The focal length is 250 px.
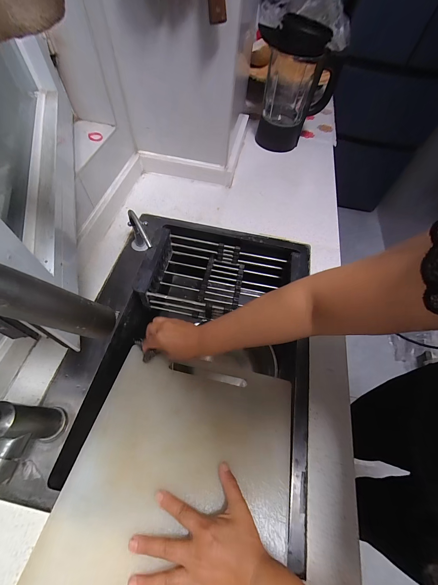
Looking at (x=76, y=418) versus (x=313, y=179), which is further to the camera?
(x=313, y=179)

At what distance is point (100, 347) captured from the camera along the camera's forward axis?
1.525ft

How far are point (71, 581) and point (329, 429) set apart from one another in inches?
15.65

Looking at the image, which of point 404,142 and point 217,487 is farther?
point 404,142

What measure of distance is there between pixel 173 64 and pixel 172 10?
0.119 metres

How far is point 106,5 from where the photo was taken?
0.433 m

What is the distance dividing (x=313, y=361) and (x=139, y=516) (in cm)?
36.1

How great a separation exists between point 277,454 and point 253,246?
0.453 meters

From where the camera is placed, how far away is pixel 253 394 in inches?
17.89

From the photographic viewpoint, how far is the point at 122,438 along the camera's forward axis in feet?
1.281

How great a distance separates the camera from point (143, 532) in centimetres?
32.1

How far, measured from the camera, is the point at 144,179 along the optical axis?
2.374 feet

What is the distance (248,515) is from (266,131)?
3.033ft

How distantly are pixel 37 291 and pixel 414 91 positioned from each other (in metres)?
1.683

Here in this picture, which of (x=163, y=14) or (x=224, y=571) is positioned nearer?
(x=224, y=571)

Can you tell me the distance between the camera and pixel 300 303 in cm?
35.2

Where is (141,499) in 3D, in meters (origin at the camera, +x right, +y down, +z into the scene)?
(-0.108, 0.288, 0.342)

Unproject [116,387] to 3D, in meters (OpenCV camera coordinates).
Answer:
(-0.186, 0.171, 0.444)

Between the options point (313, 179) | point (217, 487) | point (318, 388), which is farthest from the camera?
point (313, 179)

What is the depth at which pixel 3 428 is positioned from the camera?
28.5cm

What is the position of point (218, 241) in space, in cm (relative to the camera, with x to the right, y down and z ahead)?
(-0.2, -13.2, 63.5)

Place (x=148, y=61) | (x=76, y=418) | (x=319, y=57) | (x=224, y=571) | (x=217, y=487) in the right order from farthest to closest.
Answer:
1. (x=319, y=57)
2. (x=148, y=61)
3. (x=76, y=418)
4. (x=217, y=487)
5. (x=224, y=571)

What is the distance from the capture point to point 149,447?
384mm
